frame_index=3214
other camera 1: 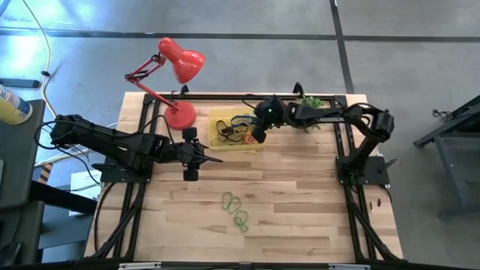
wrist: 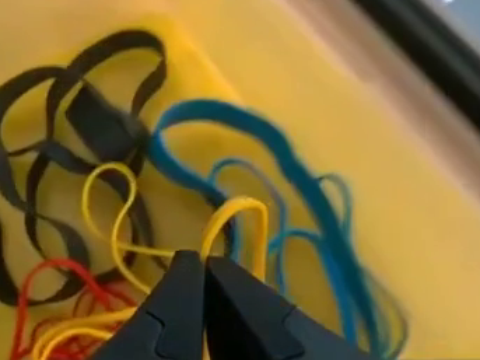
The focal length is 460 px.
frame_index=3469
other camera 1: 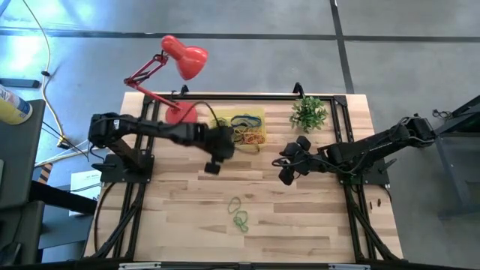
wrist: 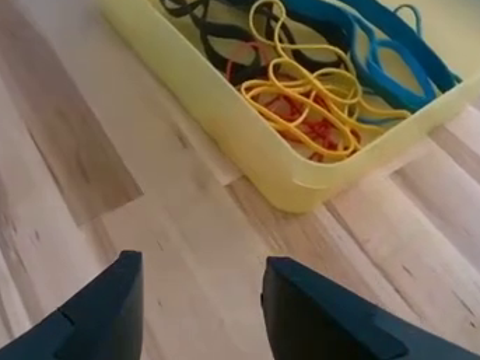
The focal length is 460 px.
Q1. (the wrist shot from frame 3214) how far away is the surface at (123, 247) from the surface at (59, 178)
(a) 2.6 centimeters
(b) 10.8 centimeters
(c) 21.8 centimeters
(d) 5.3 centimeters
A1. d

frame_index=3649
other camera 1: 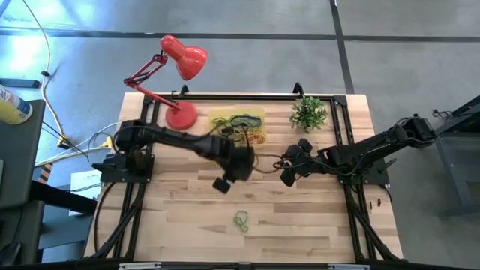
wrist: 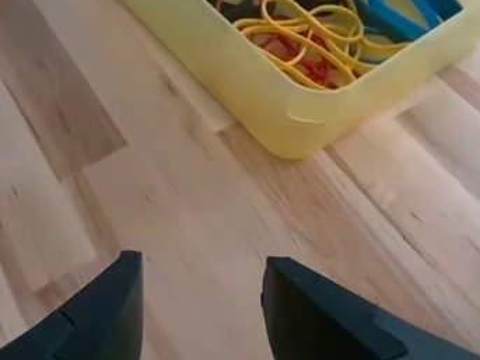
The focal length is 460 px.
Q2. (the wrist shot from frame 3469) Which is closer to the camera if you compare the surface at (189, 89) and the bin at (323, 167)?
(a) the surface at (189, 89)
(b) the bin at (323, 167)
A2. b

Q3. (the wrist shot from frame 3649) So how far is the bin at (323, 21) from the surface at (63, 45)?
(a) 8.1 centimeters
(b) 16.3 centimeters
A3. b

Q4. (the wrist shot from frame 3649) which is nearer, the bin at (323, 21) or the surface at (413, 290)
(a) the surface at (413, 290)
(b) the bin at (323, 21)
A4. a

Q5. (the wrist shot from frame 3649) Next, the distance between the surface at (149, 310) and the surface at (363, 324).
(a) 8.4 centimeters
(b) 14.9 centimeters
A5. b

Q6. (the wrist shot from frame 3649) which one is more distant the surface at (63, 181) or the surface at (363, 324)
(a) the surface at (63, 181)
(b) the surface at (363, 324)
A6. a

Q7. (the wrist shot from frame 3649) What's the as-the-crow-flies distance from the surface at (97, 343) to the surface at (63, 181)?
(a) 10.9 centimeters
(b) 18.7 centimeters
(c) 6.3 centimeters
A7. b

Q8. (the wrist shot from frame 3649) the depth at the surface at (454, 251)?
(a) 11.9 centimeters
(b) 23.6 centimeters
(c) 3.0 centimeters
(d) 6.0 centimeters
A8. b

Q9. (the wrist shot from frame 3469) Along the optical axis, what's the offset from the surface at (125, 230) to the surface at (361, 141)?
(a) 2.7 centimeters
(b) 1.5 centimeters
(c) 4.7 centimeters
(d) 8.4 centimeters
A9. c

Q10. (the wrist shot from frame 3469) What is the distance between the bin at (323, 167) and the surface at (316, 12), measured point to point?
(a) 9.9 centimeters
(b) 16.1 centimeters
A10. b

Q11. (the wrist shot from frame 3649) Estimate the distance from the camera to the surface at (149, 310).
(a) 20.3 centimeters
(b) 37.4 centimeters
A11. a

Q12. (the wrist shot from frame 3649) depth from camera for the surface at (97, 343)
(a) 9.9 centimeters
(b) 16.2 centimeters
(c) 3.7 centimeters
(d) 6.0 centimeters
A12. d

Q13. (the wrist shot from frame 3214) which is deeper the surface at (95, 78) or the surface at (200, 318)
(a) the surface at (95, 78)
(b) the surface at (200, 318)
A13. a

